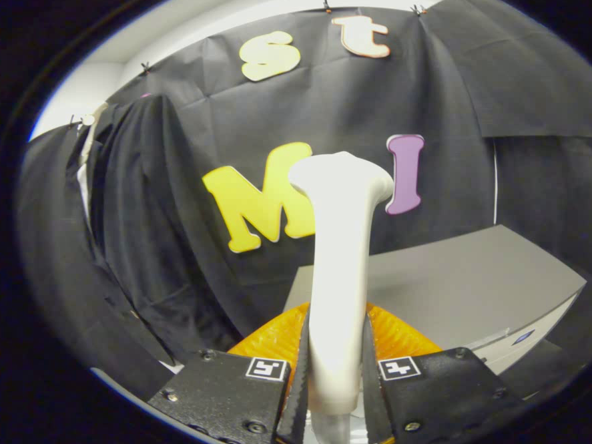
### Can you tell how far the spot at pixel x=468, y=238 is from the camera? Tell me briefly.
The depth is 36.2 centimetres.

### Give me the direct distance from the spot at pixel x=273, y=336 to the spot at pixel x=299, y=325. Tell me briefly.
About 1.9 centimetres apart.

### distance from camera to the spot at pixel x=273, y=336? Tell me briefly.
10.1 centimetres or so.

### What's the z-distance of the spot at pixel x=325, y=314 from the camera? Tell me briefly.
Approximately 11.3 centimetres.

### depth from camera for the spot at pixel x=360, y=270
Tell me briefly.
Estimated at 13.0 centimetres.

